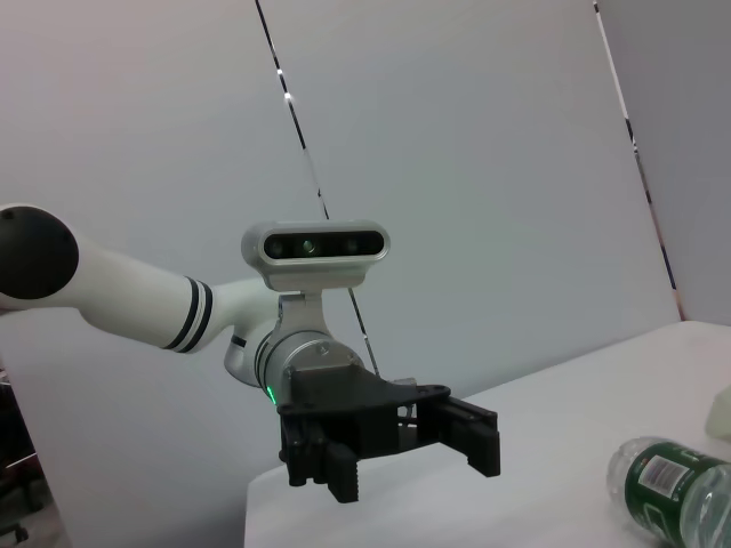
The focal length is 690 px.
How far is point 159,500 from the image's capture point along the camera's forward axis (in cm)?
82.1

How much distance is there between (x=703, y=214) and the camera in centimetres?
81.3

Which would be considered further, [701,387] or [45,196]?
[45,196]

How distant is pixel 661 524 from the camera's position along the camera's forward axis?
41.0cm

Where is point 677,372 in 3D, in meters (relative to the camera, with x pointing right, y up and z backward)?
(0.323, -0.103, -0.739)

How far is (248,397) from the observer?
0.84 meters

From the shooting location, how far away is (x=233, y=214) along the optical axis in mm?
834

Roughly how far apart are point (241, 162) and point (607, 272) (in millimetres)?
486

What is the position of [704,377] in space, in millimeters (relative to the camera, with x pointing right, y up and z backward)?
(335, -103, -706)

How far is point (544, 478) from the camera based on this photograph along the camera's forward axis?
0.59 meters

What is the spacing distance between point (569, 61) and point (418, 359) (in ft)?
1.38

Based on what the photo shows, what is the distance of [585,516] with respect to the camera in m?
0.51

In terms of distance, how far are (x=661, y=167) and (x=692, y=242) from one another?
3.91 inches

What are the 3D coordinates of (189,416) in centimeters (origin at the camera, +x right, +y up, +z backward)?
(-22.0, -16.8, -83.0)

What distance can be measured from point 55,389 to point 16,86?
1.138 feet

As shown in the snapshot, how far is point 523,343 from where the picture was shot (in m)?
0.90

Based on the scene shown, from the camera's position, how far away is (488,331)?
0.89 m

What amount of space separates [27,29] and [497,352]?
67.5 cm

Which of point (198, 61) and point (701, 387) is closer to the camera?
point (701, 387)

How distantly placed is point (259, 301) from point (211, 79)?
38.3cm
